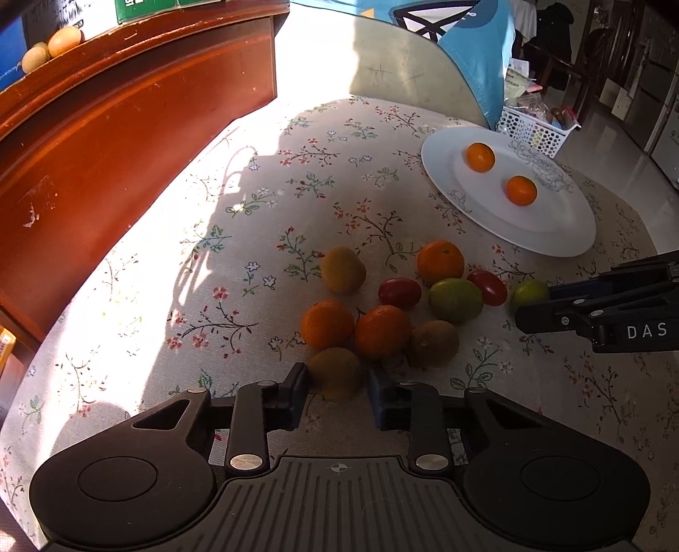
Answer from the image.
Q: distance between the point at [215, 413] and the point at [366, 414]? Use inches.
Approx. 3.6 inches
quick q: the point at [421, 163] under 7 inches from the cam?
No
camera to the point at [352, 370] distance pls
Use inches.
Approx. 5.8 inches
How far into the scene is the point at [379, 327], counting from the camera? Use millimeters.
Approx. 162 millimeters
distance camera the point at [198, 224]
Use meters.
Approx. 0.240 meters
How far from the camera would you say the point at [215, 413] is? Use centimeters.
Approx. 9.2 centimeters
